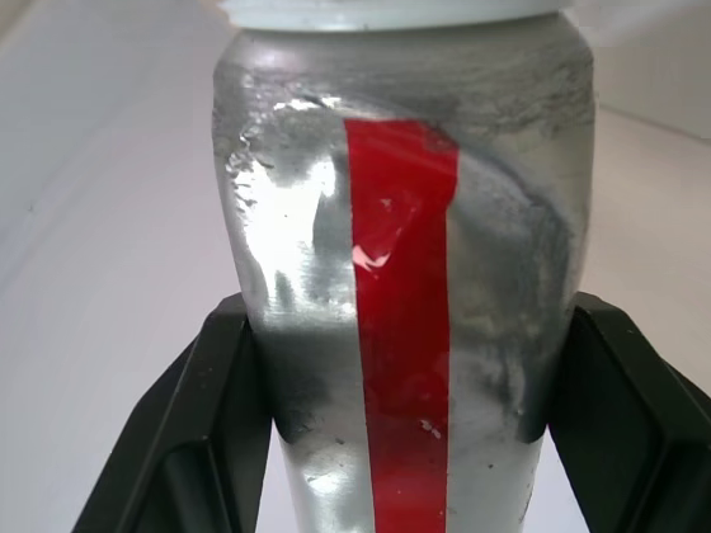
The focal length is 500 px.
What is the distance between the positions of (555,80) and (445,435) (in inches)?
1.97

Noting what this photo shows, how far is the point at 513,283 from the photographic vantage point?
62mm

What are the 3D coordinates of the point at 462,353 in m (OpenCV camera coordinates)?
(0.014, 0.011, 0.065)

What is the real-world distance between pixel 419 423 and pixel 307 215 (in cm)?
3.4

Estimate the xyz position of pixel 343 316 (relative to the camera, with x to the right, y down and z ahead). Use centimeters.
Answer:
(-0.2, 0.6, 6.4)

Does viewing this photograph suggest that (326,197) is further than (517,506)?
No

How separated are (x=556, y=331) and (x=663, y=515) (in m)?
0.026

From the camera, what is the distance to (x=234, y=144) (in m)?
0.063

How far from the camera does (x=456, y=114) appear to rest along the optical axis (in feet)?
0.185

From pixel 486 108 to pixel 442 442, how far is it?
1.86 inches

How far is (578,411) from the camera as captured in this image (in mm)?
76

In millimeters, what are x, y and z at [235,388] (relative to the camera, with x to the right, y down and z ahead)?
(-16, 17, 68)

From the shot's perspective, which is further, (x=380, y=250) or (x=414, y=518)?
(x=414, y=518)

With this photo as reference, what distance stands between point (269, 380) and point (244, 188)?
3.1cm

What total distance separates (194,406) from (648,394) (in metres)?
0.058

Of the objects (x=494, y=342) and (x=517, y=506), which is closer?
(x=494, y=342)

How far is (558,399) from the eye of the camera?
0.083 metres

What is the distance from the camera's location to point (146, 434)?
2.39 inches

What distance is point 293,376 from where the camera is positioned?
0.237 ft

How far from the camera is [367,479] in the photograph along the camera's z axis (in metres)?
0.079

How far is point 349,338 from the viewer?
66mm
